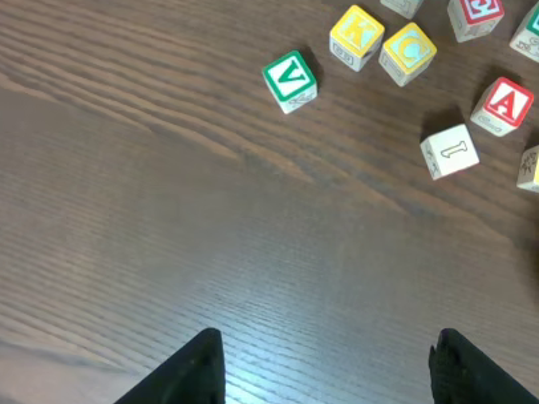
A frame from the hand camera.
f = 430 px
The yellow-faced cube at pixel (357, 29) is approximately 34 millimetres in width.
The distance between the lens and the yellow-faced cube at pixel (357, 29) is 316 millimetres.
